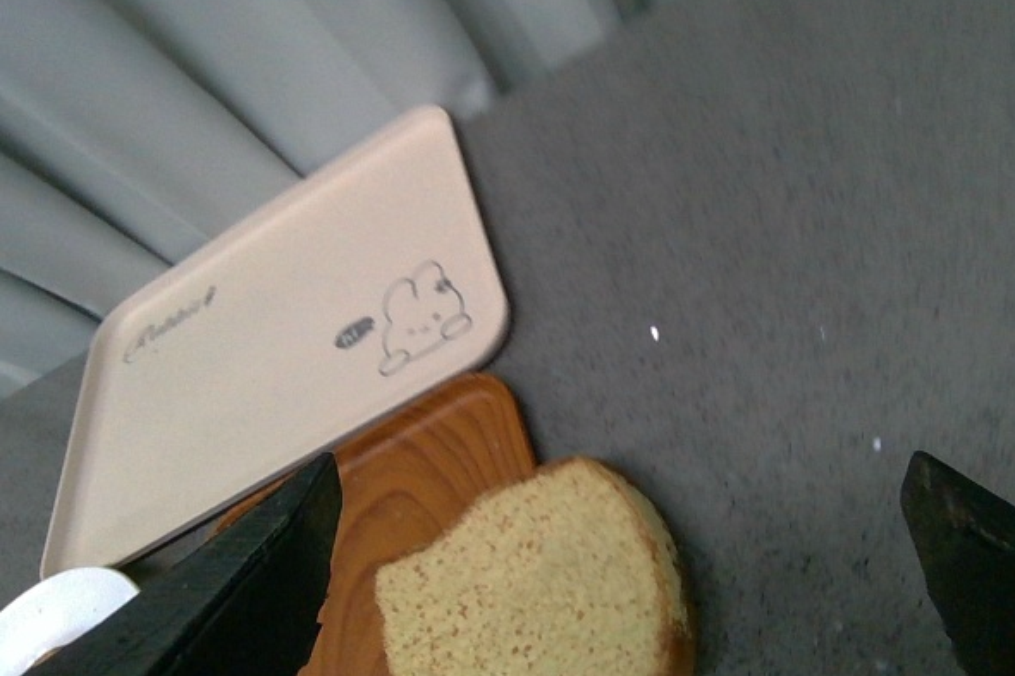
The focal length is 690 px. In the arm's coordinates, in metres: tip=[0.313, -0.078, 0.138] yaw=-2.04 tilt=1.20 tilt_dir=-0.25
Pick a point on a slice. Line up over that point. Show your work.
Slice: pixel (544, 609)
Spot straight below the gripper: (845, 664)
Error right in the image ≈ -0.103 m
Error up in the image ≈ 0.022 m
Image right, in the arm's axes = (cos(yaw), sin(yaw)) = (cos(-2.04), sin(-2.04)) = (-0.452, -0.892)
Image up, in the arm's axes = (-sin(yaw), cos(yaw)) = (0.892, -0.452)
Move = error right × image right + error up × image up = -0.103 × (-0.452, -0.892) + 0.022 × (0.892, -0.452) = (0.066, 0.082) m
Goal = tip + move = (0.313, -0.078) + (0.066, 0.082) = (0.379, 0.004) m
Length of the move = √(0.066² + 0.082²) = 0.105 m
Already lined up (within 0.02 m)? 0.105 ≥ 0.02, so no
